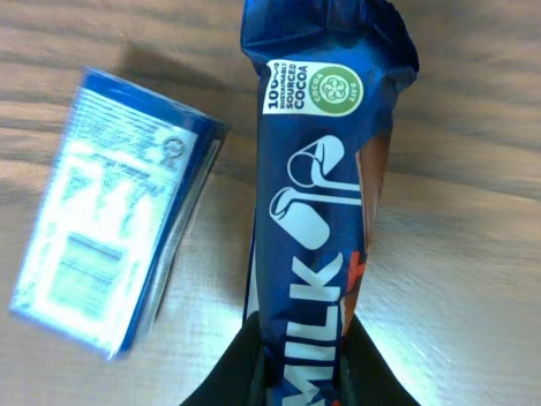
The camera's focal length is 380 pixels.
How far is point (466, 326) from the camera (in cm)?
12.8
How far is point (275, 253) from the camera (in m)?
0.068
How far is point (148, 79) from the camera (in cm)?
12.5
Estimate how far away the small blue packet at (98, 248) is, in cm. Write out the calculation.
Physical size ≈ 7.6 cm
Opposite edges: (65, 333), (158, 95)
Apparent size = √((158 - 65)² + (333 - 95)²) = 256 px
Distance = focal length · physical size / apparent size = 380 · 7.6 / 256 = 11.3 cm
